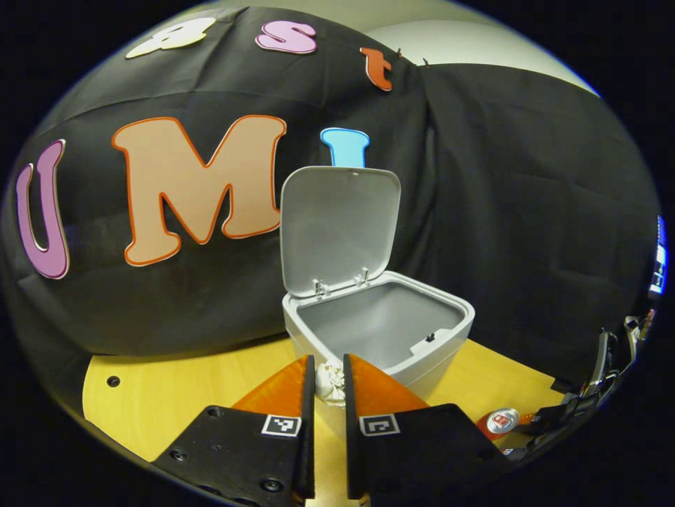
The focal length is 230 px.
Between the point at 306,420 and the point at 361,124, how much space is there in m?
0.667

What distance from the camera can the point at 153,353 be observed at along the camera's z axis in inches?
13.20

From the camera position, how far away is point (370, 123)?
0.540 meters

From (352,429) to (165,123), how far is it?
0.483 meters

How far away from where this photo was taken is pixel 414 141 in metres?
0.632

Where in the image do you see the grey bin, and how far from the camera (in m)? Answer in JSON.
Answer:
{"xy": [436, 353], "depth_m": 0.200}

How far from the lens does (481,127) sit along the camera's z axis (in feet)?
1.745

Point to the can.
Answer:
[502, 421]

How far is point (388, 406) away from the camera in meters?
0.074

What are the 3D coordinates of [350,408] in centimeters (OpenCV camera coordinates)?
(0.6, 7.4, 7.4)

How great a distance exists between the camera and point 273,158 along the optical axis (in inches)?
16.17

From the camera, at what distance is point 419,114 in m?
0.633

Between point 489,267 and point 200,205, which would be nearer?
point 200,205

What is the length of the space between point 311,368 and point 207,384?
418 mm

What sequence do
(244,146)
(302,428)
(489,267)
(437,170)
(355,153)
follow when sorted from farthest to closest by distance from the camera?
(437,170)
(489,267)
(355,153)
(244,146)
(302,428)

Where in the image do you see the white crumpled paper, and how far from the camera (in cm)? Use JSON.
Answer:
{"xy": [330, 383], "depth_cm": 11.2}

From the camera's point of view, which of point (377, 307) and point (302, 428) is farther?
point (377, 307)

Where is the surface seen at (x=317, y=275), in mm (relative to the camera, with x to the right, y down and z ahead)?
(-28, 35, 314)

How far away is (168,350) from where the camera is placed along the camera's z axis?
35.8 cm

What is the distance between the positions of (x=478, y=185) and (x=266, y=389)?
0.789m
